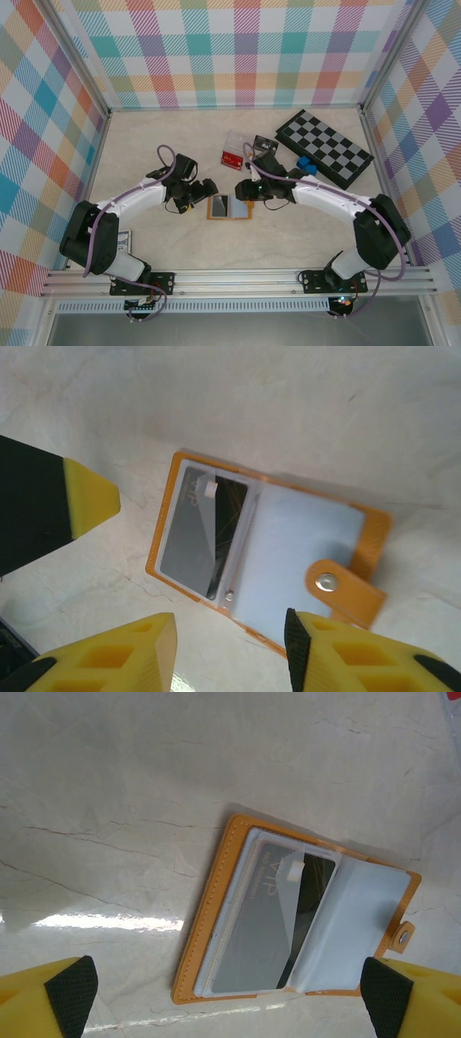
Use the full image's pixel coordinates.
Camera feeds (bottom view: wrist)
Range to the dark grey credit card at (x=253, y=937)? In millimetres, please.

152 millimetres

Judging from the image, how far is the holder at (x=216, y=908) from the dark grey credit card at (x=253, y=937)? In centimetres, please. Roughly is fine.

3 centimetres

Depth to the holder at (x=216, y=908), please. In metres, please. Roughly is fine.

0.14 metres

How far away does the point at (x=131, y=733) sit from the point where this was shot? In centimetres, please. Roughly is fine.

10 centimetres

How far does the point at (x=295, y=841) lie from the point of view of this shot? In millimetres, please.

144 millimetres

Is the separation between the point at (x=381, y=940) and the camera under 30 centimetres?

yes

